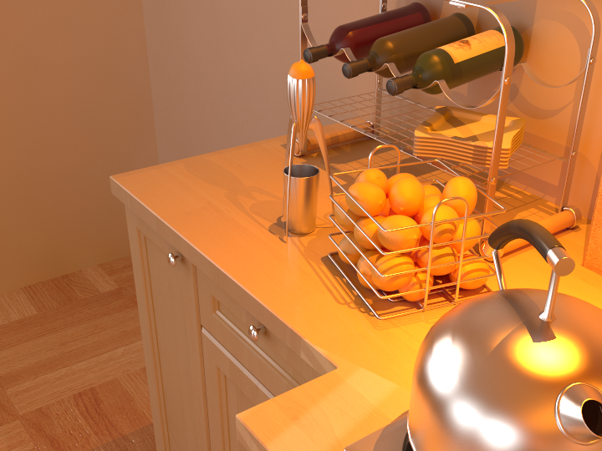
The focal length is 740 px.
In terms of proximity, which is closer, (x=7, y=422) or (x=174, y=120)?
(x=7, y=422)

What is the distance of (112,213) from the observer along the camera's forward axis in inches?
112

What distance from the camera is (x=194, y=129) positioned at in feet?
8.35

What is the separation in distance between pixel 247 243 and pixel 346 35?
44cm

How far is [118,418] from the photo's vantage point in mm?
2120

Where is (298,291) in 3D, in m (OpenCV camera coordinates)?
(0.00, 0.10, 1.08)

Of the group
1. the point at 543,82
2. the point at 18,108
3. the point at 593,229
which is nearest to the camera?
the point at 593,229

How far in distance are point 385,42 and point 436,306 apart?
499mm

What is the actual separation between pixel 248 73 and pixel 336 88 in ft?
1.37

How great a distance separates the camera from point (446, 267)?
1022 mm

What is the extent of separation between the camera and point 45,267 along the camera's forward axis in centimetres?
278

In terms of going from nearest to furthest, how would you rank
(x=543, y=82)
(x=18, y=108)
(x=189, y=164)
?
1. (x=543, y=82)
2. (x=189, y=164)
3. (x=18, y=108)

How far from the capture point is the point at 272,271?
114 centimetres

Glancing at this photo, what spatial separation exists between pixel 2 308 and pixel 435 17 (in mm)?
1878

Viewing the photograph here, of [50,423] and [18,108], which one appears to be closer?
[50,423]

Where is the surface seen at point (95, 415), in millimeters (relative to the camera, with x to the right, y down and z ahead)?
(-588, 546, 2133)

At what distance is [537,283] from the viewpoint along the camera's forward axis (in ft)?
3.61

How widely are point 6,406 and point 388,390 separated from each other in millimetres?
1641

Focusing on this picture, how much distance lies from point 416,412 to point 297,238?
1.81 ft

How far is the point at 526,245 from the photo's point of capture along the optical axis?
3.97ft

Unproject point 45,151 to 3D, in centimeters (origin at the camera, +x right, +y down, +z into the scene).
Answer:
(-88, -25, 262)

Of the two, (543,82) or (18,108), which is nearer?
(543,82)

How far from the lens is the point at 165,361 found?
5.18ft
